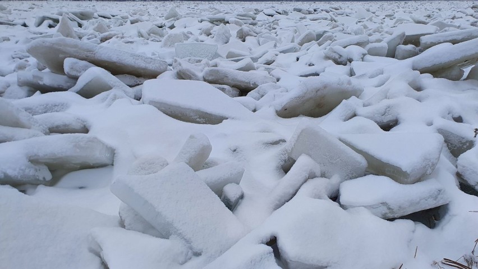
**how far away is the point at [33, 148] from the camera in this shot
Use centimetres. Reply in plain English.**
The point at [33, 148] appears at a camera distance of 276.5 cm.

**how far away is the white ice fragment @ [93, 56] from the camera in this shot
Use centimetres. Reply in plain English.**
The white ice fragment @ [93, 56] appears at a camera distance of 467.1 cm.

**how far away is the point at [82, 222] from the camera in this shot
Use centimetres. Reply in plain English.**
The point at [82, 222] appears at a camera distance of 238.1 cm.

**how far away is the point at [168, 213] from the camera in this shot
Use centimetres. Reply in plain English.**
The point at [168, 213] appears at a camera distance of 230.8 cm.

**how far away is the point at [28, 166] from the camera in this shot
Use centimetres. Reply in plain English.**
The point at [28, 166] appears at a camera distance of 270.8 cm.

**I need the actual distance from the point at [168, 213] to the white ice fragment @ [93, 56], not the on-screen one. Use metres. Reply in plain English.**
A straight line from the point at [168, 213] to the white ice fragment @ [93, 56] would be 2.985 m long.

